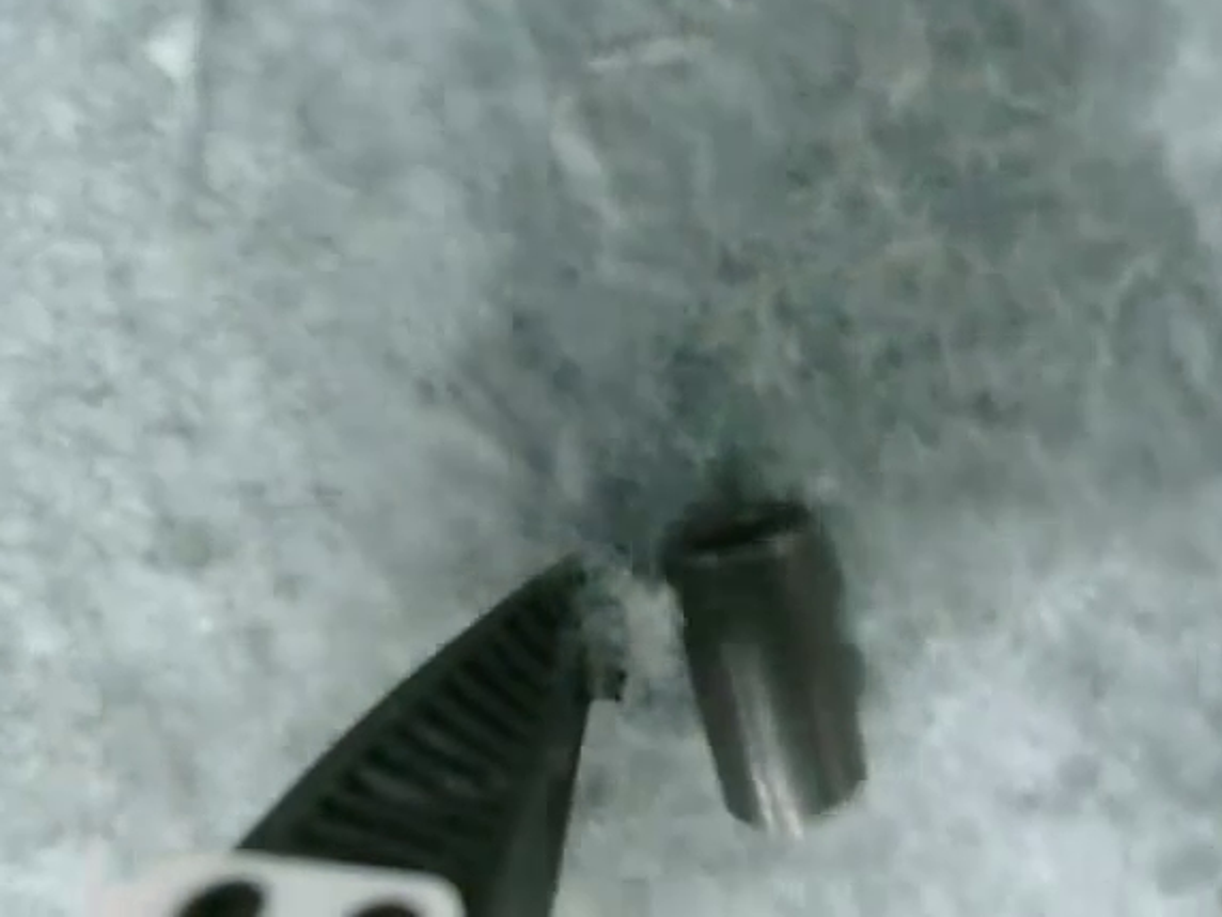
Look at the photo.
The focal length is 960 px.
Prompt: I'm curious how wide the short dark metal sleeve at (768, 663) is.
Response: 2.2 cm

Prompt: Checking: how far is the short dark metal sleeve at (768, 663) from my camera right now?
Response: 11.9 cm

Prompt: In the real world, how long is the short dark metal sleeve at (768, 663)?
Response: 4.1 cm

